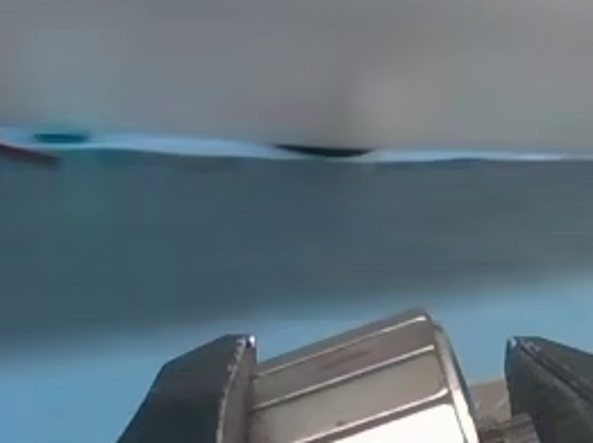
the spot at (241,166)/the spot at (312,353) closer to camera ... the spot at (312,353)
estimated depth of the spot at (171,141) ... 68.5 cm
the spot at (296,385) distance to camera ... 9.3 cm
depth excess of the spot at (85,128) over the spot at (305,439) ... 57.6 cm
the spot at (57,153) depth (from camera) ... 66.9 cm
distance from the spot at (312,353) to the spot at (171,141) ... 59.9 cm
